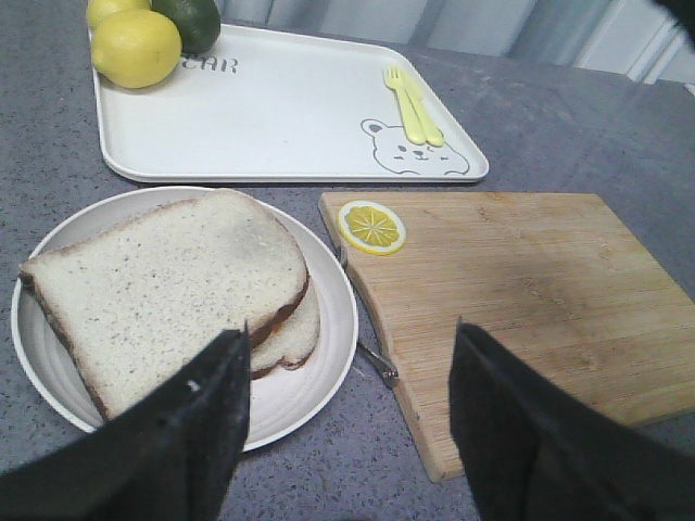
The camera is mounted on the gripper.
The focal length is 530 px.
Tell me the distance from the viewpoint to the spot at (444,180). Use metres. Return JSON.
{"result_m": 0.531}

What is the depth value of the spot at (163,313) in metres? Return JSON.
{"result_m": 0.286}

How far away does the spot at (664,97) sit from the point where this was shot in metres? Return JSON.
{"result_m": 0.955}

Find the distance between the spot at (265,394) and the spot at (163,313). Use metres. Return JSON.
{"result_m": 0.079}

